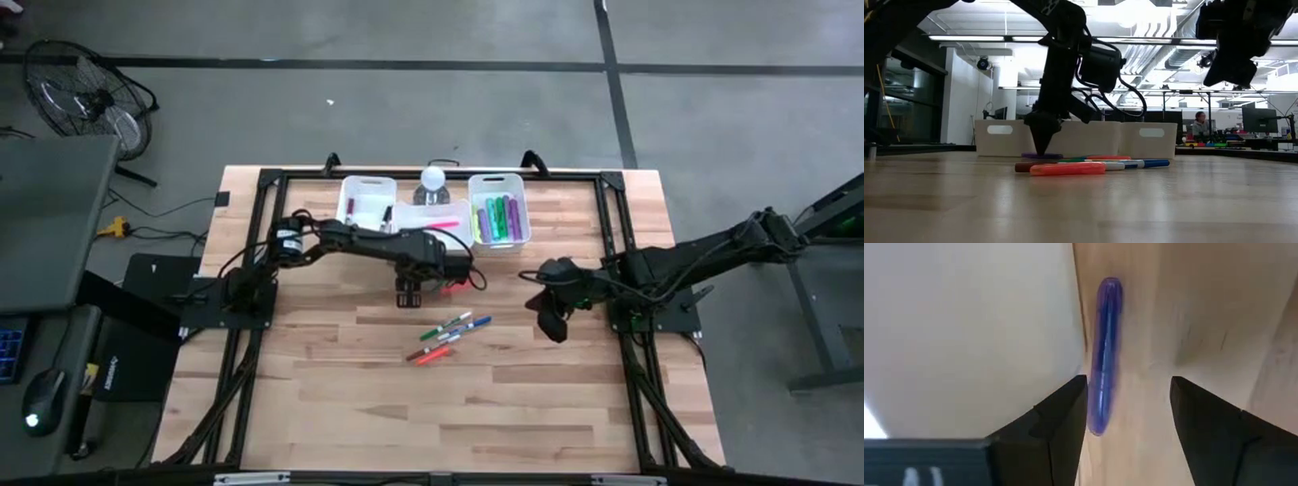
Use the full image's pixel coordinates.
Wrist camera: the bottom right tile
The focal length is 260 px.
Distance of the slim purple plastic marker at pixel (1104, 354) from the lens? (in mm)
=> Roughly 121 mm
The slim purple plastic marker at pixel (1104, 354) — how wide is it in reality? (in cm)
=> Roughly 1.1 cm
